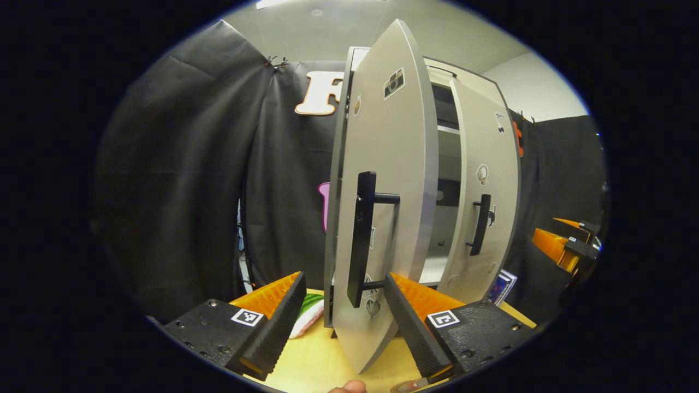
### is the camera less than 150 cm away from the spot at pixel (317, 280)
True or false?
true

### Give an estimate of the distance between the spot at pixel (226, 154) and the spot at pixel (317, 280).
75.8 cm

### I want to know how far the spot at pixel (226, 154) is from the camera.
56.8 cm

